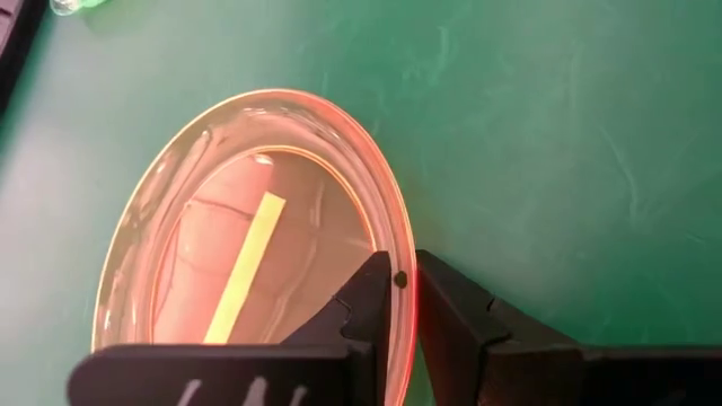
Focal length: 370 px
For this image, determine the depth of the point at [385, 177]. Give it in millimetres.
Roughly 115 millimetres.
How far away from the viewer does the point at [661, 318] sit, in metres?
Close to 0.080 metres.
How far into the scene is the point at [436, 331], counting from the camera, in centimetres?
Around 8.0 centimetres.
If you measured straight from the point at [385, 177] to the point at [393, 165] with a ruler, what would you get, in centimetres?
Estimated: 0.7 centimetres.
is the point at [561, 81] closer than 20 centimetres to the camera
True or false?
True.
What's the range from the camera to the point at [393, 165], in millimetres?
120 millimetres from the camera.
